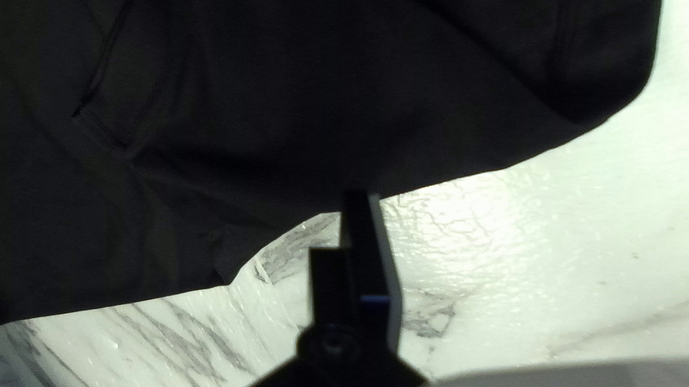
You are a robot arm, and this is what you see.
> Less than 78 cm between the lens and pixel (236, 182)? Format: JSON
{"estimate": true}
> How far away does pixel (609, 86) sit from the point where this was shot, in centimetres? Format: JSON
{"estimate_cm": 27.1}
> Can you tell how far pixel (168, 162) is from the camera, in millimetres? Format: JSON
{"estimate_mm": 357}
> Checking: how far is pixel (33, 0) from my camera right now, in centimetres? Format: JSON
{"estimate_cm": 35.8}
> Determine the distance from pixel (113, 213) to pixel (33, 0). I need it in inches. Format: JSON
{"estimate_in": 5.2}
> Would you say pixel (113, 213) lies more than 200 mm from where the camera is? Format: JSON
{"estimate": true}
